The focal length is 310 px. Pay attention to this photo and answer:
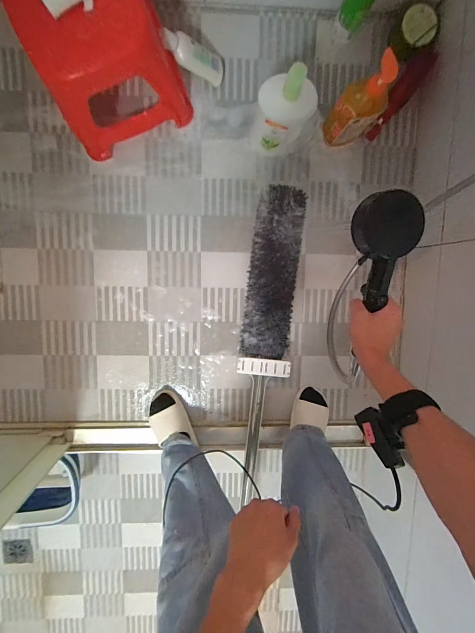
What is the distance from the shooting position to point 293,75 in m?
0.57

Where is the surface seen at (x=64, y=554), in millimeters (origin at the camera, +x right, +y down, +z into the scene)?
(-649, 893, 1155)

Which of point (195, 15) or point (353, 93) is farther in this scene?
point (195, 15)

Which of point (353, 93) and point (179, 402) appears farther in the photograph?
point (179, 402)

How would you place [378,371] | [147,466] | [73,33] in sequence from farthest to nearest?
[147,466] → [73,33] → [378,371]

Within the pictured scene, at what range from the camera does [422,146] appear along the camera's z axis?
2.759ft

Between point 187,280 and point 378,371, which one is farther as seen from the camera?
point 187,280

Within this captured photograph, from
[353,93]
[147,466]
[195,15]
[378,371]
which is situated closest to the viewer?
[378,371]

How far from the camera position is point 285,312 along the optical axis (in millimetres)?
850

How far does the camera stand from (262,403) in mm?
882

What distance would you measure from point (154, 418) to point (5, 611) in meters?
1.11

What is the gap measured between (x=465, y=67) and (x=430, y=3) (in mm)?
249

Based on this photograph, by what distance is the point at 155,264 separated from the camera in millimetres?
872

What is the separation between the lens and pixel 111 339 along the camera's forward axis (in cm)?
88.6

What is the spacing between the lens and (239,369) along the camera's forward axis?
830 millimetres

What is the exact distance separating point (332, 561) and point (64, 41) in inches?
40.24

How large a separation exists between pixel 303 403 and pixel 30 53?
99.4 cm

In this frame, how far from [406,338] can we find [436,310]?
0.14m

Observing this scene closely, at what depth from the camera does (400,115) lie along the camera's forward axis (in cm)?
86.2

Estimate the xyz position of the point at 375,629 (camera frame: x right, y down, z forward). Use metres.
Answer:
(0.183, 0.416, 0.409)

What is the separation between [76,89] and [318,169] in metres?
0.60

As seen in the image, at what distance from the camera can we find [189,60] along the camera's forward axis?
2.363 feet

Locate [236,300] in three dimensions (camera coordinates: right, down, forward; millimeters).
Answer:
(-2, -46, 896)
